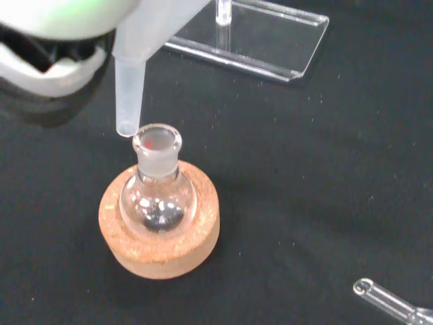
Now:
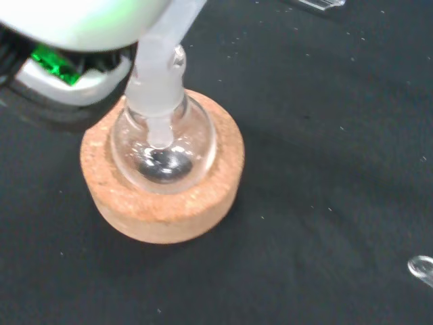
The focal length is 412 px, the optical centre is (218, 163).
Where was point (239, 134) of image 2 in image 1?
[215, 191]
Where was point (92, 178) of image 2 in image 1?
[107, 232]
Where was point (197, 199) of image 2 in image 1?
[183, 243]
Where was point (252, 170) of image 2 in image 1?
[231, 217]
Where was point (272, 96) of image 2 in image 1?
[248, 156]
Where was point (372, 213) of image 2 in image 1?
[328, 245]
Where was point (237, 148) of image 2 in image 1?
[213, 203]
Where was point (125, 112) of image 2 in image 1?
[128, 183]
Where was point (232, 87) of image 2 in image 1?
[216, 151]
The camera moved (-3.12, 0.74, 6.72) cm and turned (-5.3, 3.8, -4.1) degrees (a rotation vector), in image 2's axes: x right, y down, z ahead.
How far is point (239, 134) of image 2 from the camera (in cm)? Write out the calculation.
In image 1: (215, 191)
Lens distortion: small
Without the rotation = (215, 191) rotated by (5.3, -3.8, 4.1) degrees = (187, 152)
Shift in x = 187 − 239 = -52 px
Pixels from centre = 187 − 218 = -31 px
Depth = (focal length × move right − pixels from centre × move ahead) / shift = (412 × (-3.12) − (-31) × 6.72) / (-52) = (-1285.44 − (-208.32)) / (-52) = -1077.12 / (-52) = 20.7 cm
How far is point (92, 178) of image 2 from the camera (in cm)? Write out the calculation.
In image 1: (107, 232)
Lens distortion: small
Without the rotation = (107, 232) rotated by (5.3, -3.8, 4.1) degrees = (75, 185)
Shift in x = 75 − 92 = -17 px
Pixels from centre = 75 − 218 = -143 px
Depth = (focal length × move right − pixels from centre × move ahead) / shift = (412 × (-3.12) − (-143) × 6.72) / (-17) = (-1285.44 − (-960.96)) / (-17) = -324.48 / (-17) = 19.1 cm
